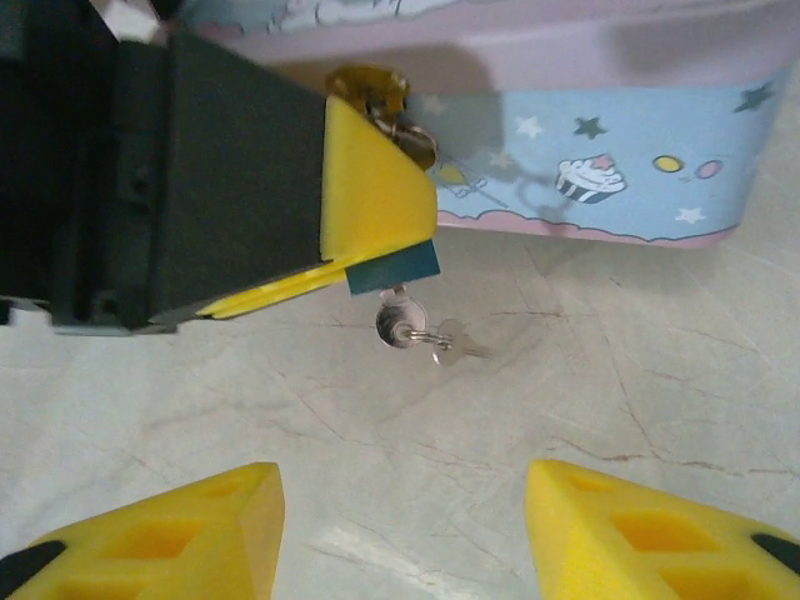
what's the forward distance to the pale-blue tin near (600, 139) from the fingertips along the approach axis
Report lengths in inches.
2.0 in from the fingertips.
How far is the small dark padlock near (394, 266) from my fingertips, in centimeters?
That's about 5.5 cm.
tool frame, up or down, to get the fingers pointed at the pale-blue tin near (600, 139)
The gripper should go up.
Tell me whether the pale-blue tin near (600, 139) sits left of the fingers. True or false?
False.
